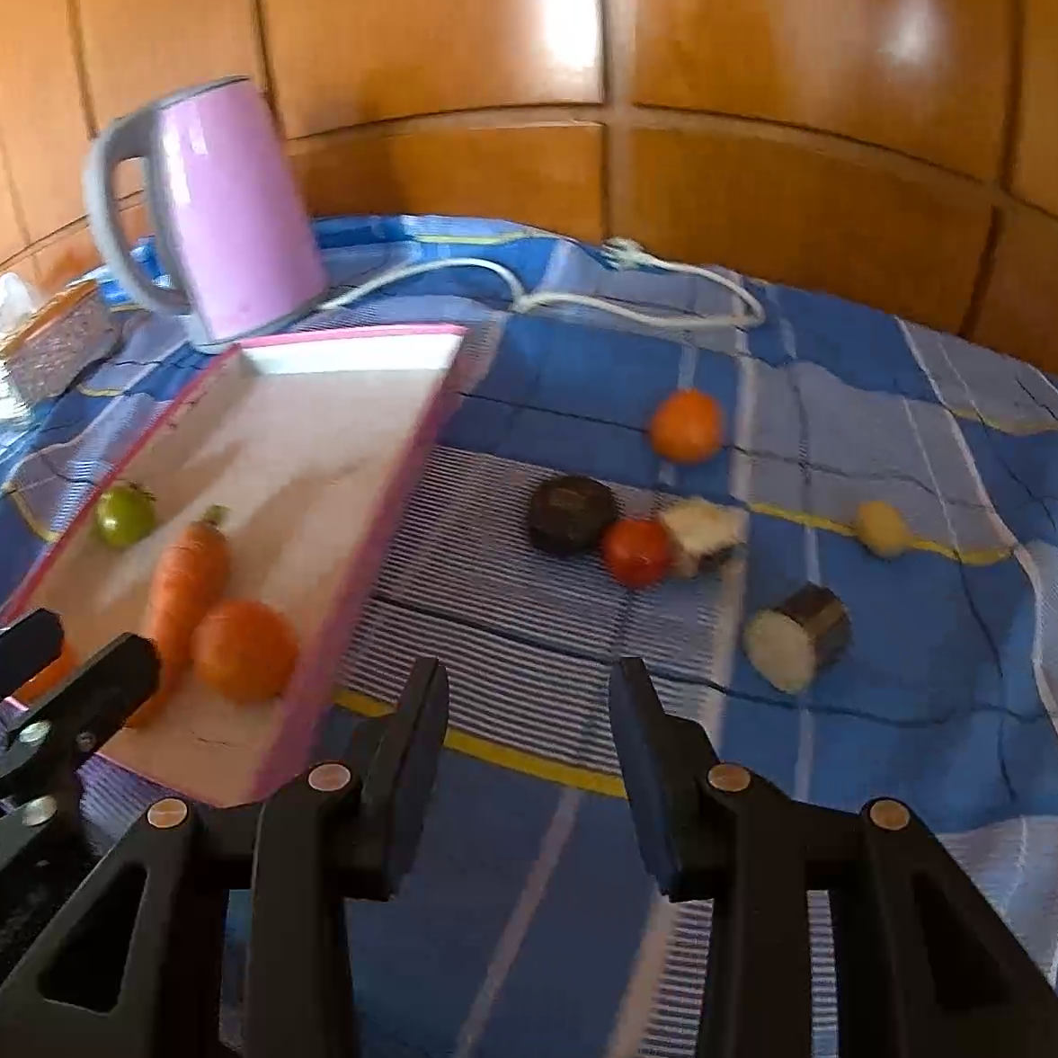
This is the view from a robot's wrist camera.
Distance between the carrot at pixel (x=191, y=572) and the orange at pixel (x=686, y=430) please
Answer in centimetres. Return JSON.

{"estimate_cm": 24.1}

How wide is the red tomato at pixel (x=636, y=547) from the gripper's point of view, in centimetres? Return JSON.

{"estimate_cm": 2.7}

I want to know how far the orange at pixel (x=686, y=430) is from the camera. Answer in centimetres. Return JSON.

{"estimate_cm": 26.6}

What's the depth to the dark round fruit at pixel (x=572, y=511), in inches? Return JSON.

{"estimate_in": 9.1}

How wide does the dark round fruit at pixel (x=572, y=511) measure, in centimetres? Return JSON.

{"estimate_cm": 3.8}

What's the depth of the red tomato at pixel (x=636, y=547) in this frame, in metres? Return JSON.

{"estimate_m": 0.215}

